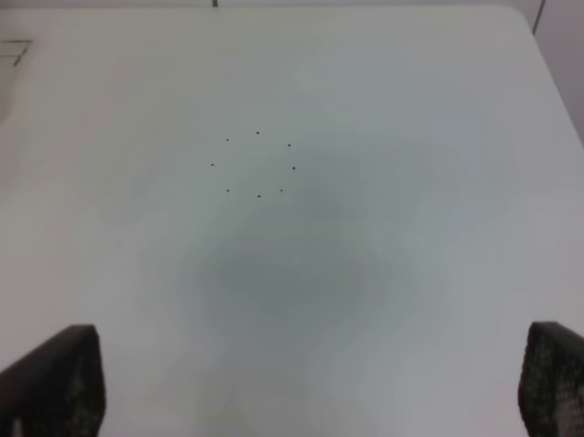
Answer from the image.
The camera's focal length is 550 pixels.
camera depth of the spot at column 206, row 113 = 57.2 cm
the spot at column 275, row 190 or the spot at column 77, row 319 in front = the spot at column 77, row 319
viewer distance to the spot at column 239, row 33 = 66.5 cm
